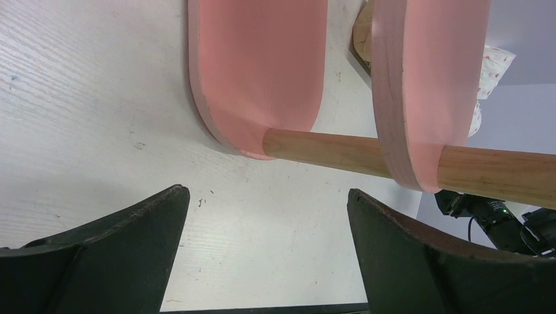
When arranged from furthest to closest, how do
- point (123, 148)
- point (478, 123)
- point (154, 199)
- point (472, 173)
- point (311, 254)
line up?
1. point (478, 123)
2. point (311, 254)
3. point (123, 148)
4. point (472, 173)
5. point (154, 199)

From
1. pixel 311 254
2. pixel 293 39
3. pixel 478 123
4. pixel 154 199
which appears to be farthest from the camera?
pixel 478 123

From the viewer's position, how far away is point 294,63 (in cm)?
31.8

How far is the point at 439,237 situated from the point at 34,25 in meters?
0.245

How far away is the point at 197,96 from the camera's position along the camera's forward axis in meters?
0.245

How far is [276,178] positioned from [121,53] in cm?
21.5

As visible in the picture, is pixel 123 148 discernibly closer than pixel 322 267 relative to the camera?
Yes

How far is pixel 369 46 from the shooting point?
423 mm

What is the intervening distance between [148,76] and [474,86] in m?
0.262

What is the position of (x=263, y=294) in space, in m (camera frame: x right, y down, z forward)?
(-0.017, 0.177, 0.373)

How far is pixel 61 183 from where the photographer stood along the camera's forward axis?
197 millimetres

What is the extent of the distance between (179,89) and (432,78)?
0.649 ft

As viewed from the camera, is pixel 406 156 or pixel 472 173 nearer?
pixel 406 156

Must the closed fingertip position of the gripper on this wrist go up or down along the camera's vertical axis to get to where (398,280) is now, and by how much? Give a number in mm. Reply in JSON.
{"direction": "down", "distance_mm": 20}

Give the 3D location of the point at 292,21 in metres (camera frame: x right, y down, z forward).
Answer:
(0.017, -0.151, 0.306)

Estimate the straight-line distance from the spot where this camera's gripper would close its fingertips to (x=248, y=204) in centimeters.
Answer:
18.6

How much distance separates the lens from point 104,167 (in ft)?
0.707

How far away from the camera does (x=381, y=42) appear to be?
124 mm

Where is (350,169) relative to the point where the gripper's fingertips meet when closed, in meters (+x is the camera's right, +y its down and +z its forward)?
(0.065, -0.010, 0.079)

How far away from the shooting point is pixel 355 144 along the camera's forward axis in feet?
0.725

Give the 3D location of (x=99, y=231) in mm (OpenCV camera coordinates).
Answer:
(-53, 21, 84)

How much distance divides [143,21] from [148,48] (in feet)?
0.067

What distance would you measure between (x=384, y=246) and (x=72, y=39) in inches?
8.99

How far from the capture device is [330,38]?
15.90 inches

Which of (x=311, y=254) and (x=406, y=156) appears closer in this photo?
(x=406, y=156)

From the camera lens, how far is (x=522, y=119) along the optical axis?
783mm

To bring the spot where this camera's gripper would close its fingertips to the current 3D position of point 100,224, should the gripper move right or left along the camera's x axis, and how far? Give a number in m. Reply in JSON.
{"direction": "left", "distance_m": 0.051}
